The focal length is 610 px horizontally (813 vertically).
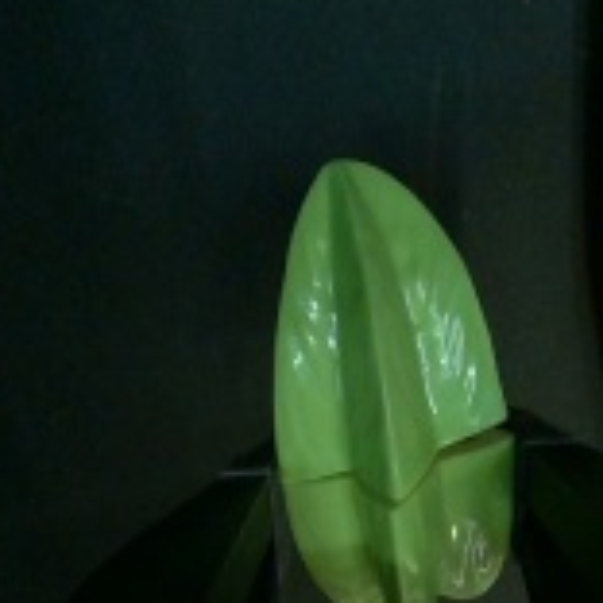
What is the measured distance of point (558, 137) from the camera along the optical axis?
0.492 feet

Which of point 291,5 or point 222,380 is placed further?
point 222,380

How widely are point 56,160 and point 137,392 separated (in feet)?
0.18

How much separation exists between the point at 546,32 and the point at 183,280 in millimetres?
108

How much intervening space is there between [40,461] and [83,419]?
0.068 ft

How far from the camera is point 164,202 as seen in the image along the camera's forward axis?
170mm

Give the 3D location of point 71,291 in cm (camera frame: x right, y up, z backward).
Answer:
(-6.5, 0.2, -18.2)

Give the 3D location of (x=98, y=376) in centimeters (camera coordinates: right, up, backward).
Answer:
(-6.0, -1.7, -18.9)

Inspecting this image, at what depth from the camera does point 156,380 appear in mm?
187

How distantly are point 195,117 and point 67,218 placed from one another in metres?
0.04

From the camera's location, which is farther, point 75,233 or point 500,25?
point 75,233

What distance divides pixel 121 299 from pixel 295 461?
84 mm

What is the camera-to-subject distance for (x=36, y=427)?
0.20 m

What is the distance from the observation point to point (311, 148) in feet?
0.53

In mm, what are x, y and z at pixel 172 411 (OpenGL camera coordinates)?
(-39, -25, -190)

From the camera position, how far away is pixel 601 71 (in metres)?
0.14

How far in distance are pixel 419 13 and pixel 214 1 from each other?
1.94 inches

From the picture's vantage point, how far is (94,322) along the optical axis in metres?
0.18

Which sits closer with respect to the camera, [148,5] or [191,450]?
[148,5]

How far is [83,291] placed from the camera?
0.18 meters

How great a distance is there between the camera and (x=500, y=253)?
0.16 metres
